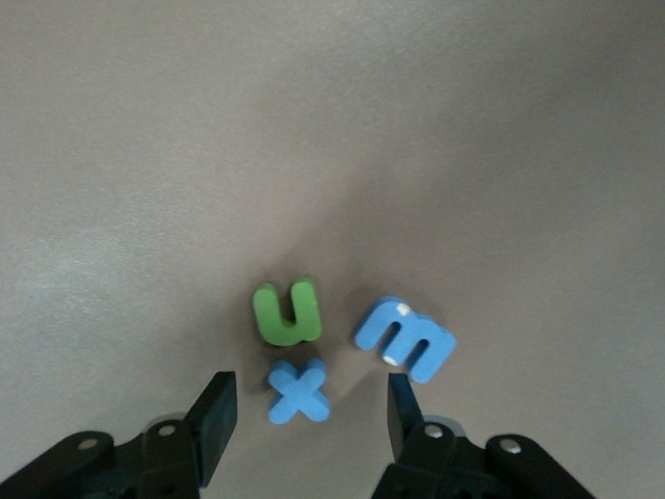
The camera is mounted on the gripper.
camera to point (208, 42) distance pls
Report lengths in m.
0.137 meters
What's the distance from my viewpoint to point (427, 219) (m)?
0.156 meters
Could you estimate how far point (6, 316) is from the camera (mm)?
151 millimeters
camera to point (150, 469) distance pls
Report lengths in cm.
9.0 centimeters
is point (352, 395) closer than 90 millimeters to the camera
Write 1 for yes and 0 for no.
0
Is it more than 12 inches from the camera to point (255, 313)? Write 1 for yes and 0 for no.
0
